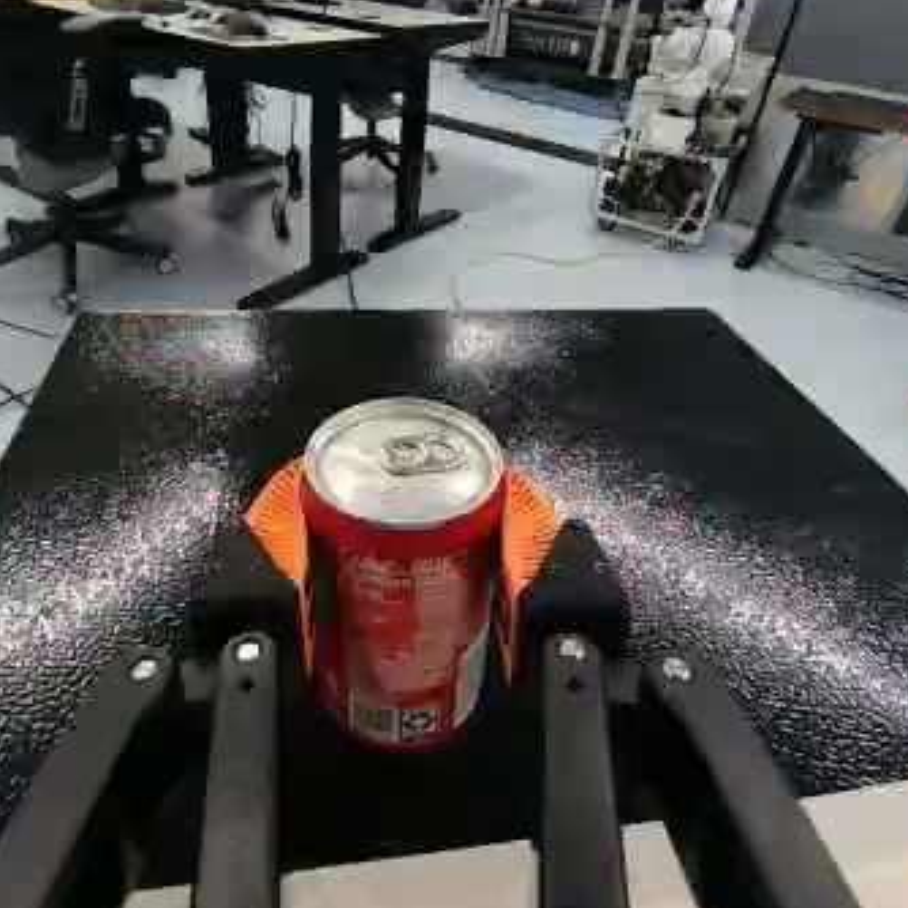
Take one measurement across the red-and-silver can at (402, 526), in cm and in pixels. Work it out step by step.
True span ~ 10.8 cm
Edge pixels: (402, 398), (402, 746)
Span in the image = 746 - 398 = 348 px
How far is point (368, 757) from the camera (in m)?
0.216
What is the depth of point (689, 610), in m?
0.273
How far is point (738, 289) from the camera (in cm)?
253.6
